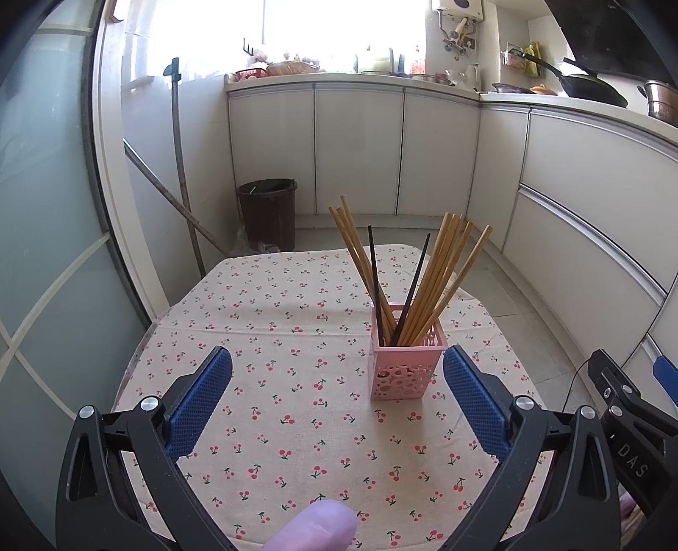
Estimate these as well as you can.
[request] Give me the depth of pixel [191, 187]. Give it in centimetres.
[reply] Its depth is about 75.8 centimetres.
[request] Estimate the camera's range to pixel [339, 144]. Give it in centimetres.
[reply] 107.8 centimetres from the camera.
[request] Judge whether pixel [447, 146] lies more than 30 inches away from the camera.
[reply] yes
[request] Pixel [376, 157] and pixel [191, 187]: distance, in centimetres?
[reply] About 80.9 centimetres, straight-line.
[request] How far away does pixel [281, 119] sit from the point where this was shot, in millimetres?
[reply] 996 millimetres or so.
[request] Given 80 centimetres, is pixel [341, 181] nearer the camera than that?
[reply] no
